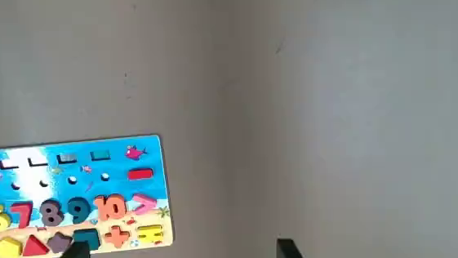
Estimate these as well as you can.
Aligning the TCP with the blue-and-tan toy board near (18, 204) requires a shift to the left.
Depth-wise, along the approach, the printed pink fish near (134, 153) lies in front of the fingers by twenty-seven centimetres.
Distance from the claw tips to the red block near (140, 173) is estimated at twenty-nine centimetres.
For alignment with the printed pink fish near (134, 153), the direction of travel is left.
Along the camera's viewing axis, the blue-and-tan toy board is forty-four centimetres out.
